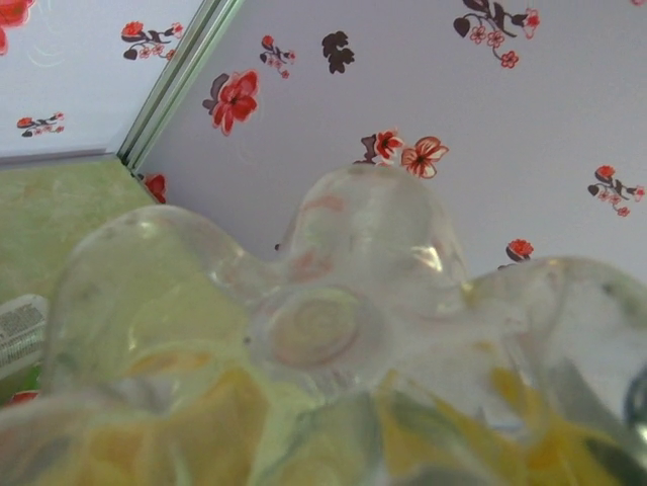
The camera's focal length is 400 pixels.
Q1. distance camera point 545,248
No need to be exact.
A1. 0.55 meters

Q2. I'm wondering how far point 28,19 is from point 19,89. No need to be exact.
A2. 0.10 meters

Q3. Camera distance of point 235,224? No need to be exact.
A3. 0.73 meters

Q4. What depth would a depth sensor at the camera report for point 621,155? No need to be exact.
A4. 0.49 meters

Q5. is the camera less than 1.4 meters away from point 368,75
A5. yes

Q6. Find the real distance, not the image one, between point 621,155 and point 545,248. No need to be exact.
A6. 0.14 meters

